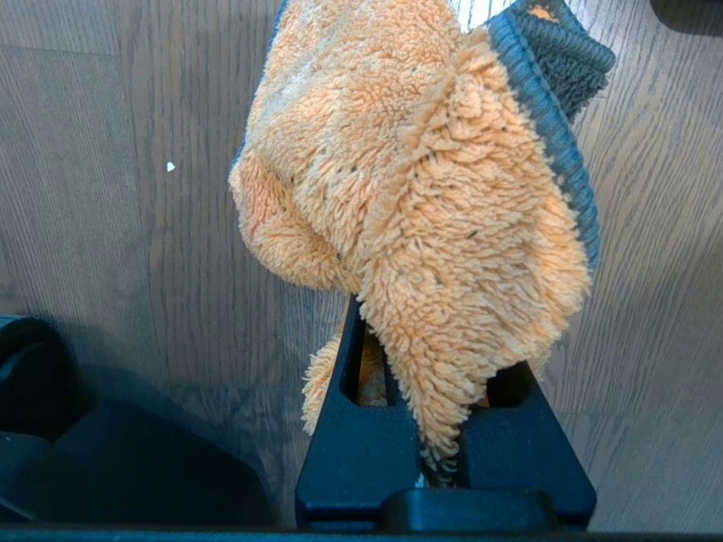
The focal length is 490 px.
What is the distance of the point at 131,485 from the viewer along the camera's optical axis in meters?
0.395

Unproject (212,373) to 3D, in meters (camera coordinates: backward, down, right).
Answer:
(-0.489, 0.104, -0.151)

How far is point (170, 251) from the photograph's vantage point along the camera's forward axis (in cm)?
43.6

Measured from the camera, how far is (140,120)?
38.9 cm

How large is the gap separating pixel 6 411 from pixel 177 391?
145 millimetres

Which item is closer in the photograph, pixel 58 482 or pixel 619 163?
pixel 58 482

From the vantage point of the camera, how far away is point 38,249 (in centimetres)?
44.0

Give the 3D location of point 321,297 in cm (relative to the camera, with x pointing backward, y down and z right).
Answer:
(-45.0, 2.5, -3.9)

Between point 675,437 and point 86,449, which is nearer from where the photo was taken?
point 86,449

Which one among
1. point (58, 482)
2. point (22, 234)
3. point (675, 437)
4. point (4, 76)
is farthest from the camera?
point (675, 437)

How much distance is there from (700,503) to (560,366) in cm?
28.9

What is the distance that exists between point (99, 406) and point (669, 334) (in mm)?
554

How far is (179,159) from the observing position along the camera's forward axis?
0.402 m

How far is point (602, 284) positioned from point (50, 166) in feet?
1.631

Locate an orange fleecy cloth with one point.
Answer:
[415, 187]

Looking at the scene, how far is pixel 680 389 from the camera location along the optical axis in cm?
48.9

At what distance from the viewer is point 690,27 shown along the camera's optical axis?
352 mm

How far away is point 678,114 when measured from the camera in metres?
0.378
